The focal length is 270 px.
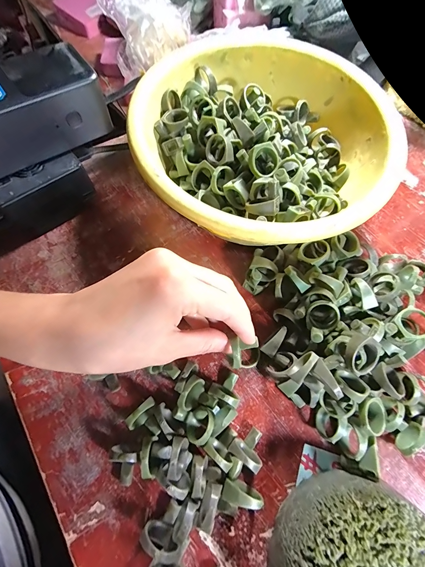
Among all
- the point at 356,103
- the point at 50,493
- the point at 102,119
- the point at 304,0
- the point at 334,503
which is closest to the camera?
the point at 334,503

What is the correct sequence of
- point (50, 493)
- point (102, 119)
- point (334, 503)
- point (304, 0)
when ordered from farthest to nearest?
point (304, 0)
point (102, 119)
point (50, 493)
point (334, 503)

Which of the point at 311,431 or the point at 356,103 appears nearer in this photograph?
the point at 311,431

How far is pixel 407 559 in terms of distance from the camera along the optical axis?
14.4cm

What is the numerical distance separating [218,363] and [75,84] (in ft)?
0.786

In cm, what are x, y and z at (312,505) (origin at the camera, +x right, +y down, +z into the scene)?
(6.3, 14.0, 16.7)

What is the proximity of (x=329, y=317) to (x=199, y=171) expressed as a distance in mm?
169

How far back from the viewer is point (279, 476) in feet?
0.635

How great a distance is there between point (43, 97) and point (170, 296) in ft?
0.597

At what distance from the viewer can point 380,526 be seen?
0.149 metres

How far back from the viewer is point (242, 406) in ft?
0.688

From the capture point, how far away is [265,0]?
329 millimetres

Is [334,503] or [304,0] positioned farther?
[304,0]

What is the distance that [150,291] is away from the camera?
13.2 cm

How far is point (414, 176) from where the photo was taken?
31.0 centimetres

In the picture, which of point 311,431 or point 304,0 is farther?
point 304,0

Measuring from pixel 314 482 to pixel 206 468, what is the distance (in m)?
0.075

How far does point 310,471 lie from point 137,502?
0.124m

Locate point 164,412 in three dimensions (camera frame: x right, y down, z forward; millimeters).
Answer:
(-35, 94, 195)

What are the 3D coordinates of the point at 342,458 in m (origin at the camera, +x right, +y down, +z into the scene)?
(0.095, 0.127, 0.194)

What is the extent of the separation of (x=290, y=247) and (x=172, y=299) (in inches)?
5.63

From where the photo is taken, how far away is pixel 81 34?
0.427 m

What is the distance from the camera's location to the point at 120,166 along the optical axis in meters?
0.292
